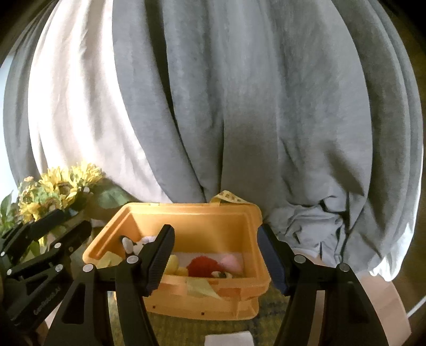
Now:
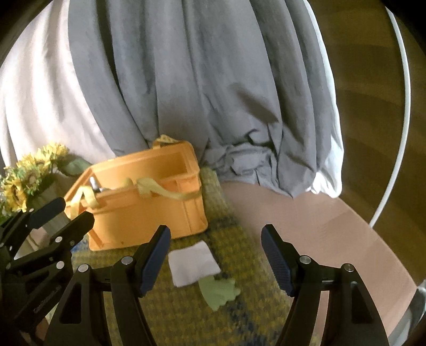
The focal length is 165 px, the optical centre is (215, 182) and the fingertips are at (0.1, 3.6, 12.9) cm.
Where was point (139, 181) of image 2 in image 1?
[189, 281]
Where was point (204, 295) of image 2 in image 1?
out of view
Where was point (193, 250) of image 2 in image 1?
[234, 338]
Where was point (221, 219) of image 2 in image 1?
[273, 302]
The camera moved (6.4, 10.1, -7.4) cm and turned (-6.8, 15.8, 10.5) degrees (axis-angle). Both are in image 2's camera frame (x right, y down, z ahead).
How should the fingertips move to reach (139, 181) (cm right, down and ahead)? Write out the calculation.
In image 1: (189, 281)
Lens distortion: too large to triangulate
Depth ≈ 23.1 cm
Right of the camera ≈ -11.5 cm
Down from the camera ≈ -0.2 cm
Offset = (right, down, depth) - fingertips = (-11.5, -0.2, 23.1) - (0.1, 3.6, 12.9) = (-11.6, -3.8, 10.2) cm
Between the fingers? no
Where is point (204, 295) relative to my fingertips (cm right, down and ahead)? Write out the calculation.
In image 1: out of view, so can't triangulate
Depth ≈ 17.7 cm
Right of the camera ≈ -1.4 cm
Down from the camera ≈ 14.7 cm
Offset = (right, down, depth) - fingertips = (-1.4, 14.7, 17.7) - (0.1, 3.6, 12.9) = (-1.5, 11.1, 4.8) cm
Between the fingers? no
